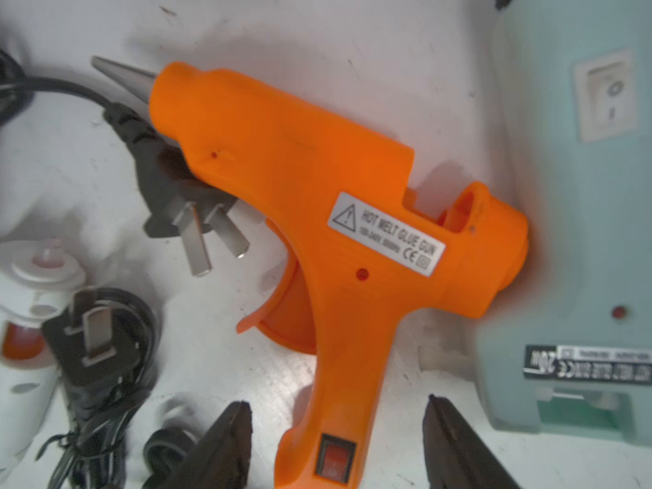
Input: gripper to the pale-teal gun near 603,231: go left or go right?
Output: right
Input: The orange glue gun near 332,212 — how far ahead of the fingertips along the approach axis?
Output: 7 mm
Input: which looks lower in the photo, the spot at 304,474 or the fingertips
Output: the spot at 304,474
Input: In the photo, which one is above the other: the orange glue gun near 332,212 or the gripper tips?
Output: the orange glue gun near 332,212
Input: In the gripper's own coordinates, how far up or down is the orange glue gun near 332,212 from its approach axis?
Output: 57 mm up
